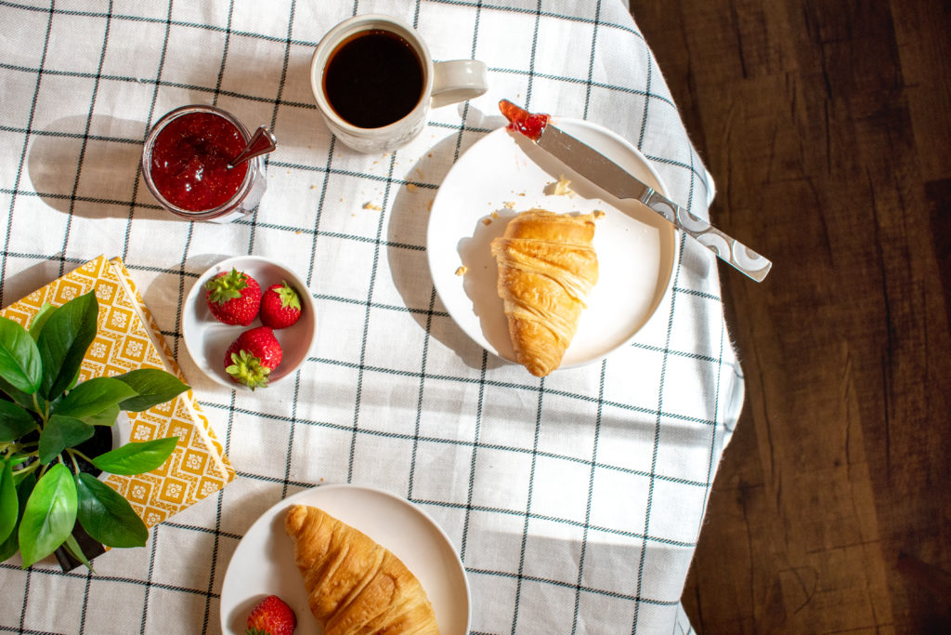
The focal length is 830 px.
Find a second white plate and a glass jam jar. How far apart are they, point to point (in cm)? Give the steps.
Second white plate: at (525, 189), depth ~ 64.7 cm
Glass jam jar: at (201, 165), depth ~ 59.0 cm
Gap in the image plane ~ 23.2 cm
Depth gap = 64.7 - 59.0 = 5.7 cm
Straight-line distance = sqrt(gap in the image plane**2 + depth gap**2) = sqrt(23.2**2 + 5.7**2) = 23.9 cm
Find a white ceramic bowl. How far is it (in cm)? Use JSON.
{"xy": [224, 334], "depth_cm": 63.0}
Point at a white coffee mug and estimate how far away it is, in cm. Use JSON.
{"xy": [430, 92], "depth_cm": 57.0}
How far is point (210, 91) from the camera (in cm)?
64.4
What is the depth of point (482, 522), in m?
0.645
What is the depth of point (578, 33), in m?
0.645
